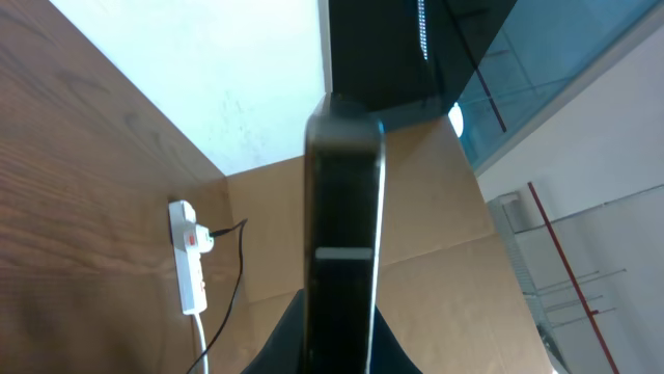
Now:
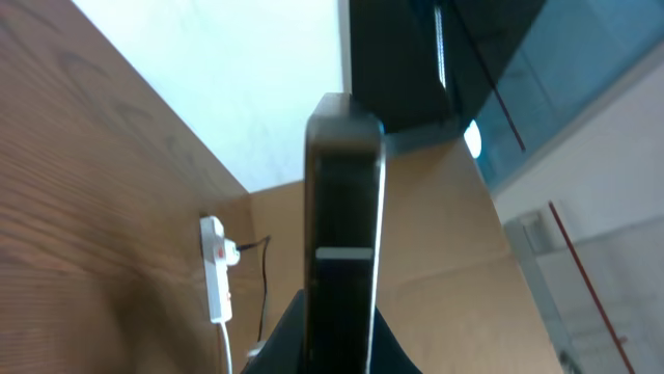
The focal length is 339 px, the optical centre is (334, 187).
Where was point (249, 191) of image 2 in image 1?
[225, 174]
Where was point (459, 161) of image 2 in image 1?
[443, 140]
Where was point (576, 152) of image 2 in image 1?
[556, 131]
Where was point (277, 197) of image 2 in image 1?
[255, 180]
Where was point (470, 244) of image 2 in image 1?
[454, 225]
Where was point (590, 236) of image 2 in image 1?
[566, 215]
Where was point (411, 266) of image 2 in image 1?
[395, 248]
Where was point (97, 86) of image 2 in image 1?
[29, 49]
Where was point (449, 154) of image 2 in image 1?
[433, 133]
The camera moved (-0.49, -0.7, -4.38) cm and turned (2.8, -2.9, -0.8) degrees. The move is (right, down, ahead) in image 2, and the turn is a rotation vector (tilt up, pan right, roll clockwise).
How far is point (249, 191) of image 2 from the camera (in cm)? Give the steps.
In image 1: (225, 174)
Lens distortion: small
Corrected for the turn = (225, 174) rotated by (-2.8, 2.9, 0.8) degrees = (244, 189)
Shift in x = 244 − 249 = -5 px, too small to triangulate
Depth by eye ≈ 116.1 cm
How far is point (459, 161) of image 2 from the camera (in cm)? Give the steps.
In image 1: (443, 140)
Lens distortion: small
Corrected for the turn = (443, 140) rotated by (-2.8, 2.9, 0.8) degrees = (462, 158)
Shift in x = 462 − 459 = 3 px, too small to triangulate
Depth by eye ≈ 113.6 cm
